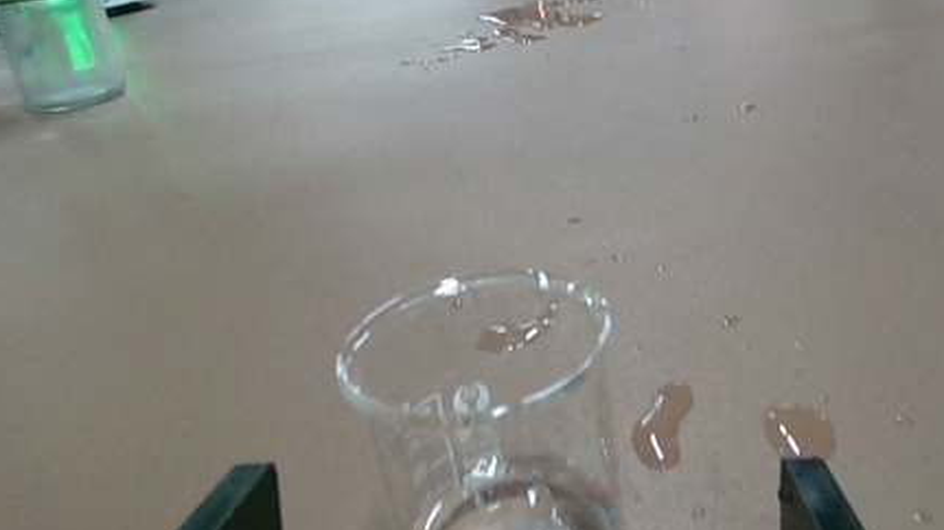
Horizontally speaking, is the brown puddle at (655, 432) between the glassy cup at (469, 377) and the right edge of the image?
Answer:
yes
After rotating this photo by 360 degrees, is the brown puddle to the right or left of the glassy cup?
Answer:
right
